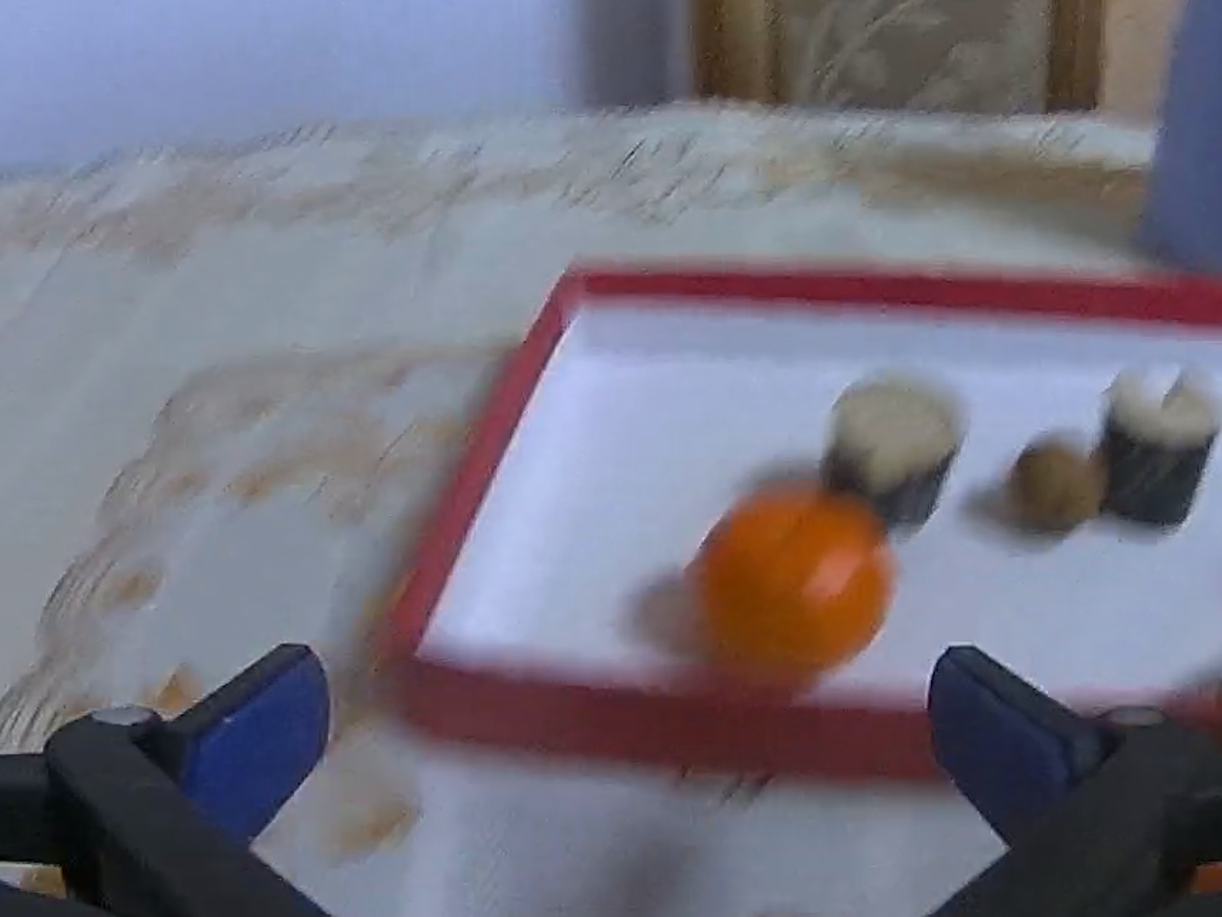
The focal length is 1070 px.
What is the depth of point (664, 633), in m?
0.256
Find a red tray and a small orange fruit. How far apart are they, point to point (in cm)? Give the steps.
Red tray: pixel (655, 396), depth ≈ 35.2 cm
Small orange fruit: pixel (790, 577), depth ≈ 22.6 cm
Difference in the image plane ≈ 4.8 cm
Depth difference = 35.2 - 22.6 = 12.6 cm
Straight-line distance = √(difference in the image plane² + depth difference²) = √(4.8² + 12.6²) = 13.5 cm
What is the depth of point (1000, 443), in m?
0.315
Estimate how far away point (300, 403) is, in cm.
36.1
